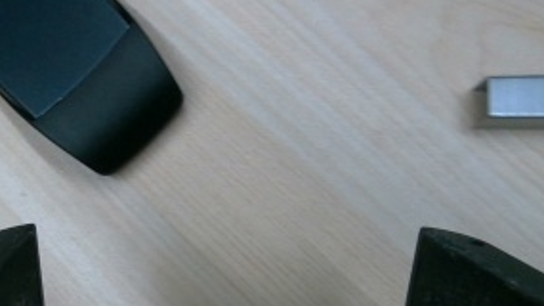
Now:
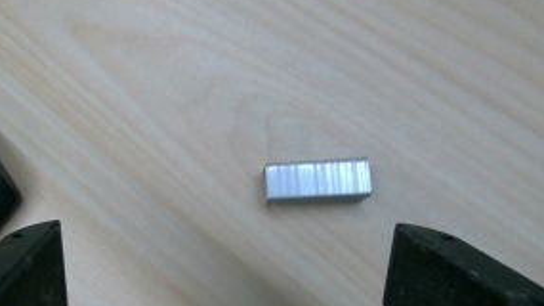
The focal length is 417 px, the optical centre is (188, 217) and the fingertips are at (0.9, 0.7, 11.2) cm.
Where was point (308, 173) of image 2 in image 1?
out of view
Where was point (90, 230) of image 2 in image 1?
[259, 143]
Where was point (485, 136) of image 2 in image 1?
out of view
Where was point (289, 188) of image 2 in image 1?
[519, 105]
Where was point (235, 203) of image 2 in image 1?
[434, 122]
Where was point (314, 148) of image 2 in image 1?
[539, 63]
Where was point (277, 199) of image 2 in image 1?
[501, 118]
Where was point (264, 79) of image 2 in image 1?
out of view
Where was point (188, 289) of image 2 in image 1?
[371, 216]
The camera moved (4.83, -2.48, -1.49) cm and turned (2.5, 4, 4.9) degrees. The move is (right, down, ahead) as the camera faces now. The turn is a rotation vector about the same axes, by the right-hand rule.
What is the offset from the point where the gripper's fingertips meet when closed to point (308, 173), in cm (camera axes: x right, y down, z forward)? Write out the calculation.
In image 1: out of view, so can't triangulate
Depth ≈ 13.9 cm
Right of the camera = (x - centre x) × depth / focal length = (308 - 188) × 13.9 / 417 = 4.0 cm
Down from the camera = (y - centre y) × depth / focal length = (173 - 217) × 13.9 / 417 = -1.5 cm
Offset = (right, down, depth) - fingertips = (4.0, -1.5, 13.9) - (0.9, 0.7, 11.2) = (3.1, -2.2, 2.7) cm
Between the fingers? no
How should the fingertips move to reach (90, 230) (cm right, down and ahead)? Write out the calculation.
In image 1: (259, 143)
Lens distortion: small
Corrected for the turn = (259, 143) rotated by (-2.5, -4, -4.9) degrees = (223, 158)
Shift in x = 223 - 90 = 133 px
Pixels from centre = 223 - 188 = 35 px
Depth = (focal length × move right - pixels from centre × move ahead) / shift = (417 × 4.83 - 35 × (-1.49)) / 133 = (2014.11 - (-52.15)) / 133 = 2066.26 / 133 = 15.5 cm
Right of the camera = (x - centre x) × depth / focal length = (90 - 188) × 15.5 / 417 = -3.6 cm
Down from the camera = (y - centre y) × depth / focal length = (230 - 217) × 15.5 / 417 = 0.5 cm
Offset = (right, down, depth) - fingertips = (-3.6, 0.5, 15.5) - (0.9, 0.7, 11.2) = (-4.5, -0.2, 4.3) cm
Between the fingers? no
